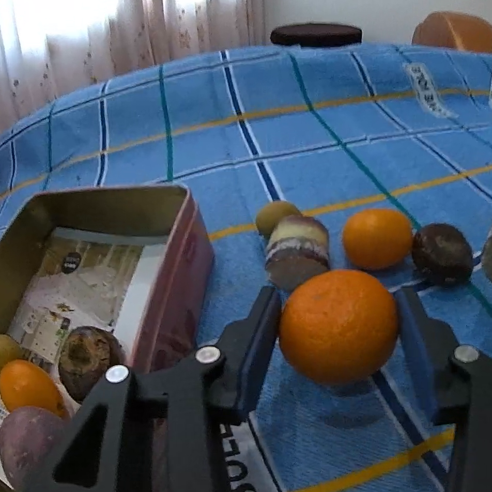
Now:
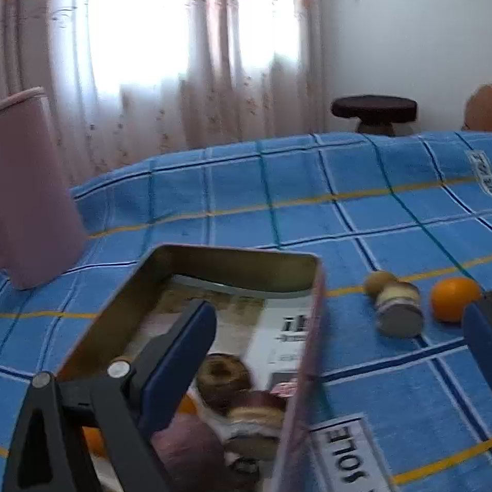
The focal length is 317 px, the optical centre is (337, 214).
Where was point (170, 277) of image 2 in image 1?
[52, 231]
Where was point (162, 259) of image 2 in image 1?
[37, 211]
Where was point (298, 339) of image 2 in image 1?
hidden
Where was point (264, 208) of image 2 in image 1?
[162, 138]
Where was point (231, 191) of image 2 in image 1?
[128, 123]
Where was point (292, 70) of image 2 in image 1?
[230, 1]
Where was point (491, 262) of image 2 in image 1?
[430, 189]
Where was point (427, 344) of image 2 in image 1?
hidden
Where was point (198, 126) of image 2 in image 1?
[128, 64]
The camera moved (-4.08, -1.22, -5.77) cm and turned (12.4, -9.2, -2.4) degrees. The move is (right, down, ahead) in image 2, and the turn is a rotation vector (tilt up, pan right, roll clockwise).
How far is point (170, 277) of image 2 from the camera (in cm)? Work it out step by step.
Match in image 1: (52, 231)
Lens distortion: too large to triangulate
Depth by eye ≈ 25.3 cm
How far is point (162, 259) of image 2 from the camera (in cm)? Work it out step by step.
Match in image 1: (37, 211)
Lens distortion: too large to triangulate
Depth by eye ≈ 24.0 cm
